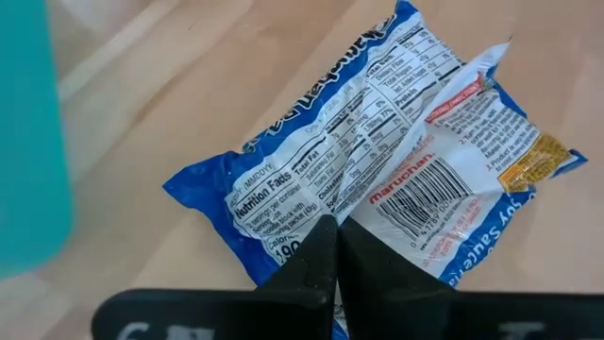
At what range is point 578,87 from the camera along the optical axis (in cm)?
17.7

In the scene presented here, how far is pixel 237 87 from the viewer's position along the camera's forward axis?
15.5 cm

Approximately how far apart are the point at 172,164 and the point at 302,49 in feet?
0.300

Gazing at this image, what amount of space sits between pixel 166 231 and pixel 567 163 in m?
0.166

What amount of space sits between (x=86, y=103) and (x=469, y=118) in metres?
0.172

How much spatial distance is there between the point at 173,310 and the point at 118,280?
106 mm

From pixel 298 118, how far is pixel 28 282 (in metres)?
0.123

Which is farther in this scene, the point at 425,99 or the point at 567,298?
the point at 425,99

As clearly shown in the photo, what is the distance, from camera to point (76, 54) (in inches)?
6.02

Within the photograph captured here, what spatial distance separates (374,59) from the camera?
12.8 centimetres

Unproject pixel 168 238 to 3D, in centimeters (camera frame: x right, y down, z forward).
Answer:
(-5.7, 2.7, 12.7)

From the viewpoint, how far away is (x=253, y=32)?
168mm

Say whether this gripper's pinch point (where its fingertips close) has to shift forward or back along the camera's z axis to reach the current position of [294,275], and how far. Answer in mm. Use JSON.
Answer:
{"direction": "back", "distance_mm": 46}

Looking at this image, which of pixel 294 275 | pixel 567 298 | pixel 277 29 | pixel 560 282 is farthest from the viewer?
pixel 277 29

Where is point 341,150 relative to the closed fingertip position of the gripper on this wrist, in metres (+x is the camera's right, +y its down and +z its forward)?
(0.004, -0.028, 0.008)

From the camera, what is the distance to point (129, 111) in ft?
0.477

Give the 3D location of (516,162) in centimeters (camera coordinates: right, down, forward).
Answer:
(8.1, -0.4, 11.6)

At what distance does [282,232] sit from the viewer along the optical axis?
0.114 metres

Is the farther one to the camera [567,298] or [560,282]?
[560,282]

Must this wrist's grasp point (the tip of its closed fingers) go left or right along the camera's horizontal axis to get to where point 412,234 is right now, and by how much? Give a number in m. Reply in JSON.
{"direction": "right", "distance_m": 0.030}

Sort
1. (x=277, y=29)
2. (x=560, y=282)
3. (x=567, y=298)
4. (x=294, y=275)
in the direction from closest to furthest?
1. (x=567, y=298)
2. (x=294, y=275)
3. (x=560, y=282)
4. (x=277, y=29)

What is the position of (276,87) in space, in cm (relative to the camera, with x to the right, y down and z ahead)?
(-1.4, -4.4, 15.7)

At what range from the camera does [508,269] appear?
137 mm

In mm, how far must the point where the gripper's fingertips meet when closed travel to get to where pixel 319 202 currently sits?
11

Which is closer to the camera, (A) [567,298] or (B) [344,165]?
(A) [567,298]

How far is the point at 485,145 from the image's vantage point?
0.382ft

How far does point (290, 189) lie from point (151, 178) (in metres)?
0.066
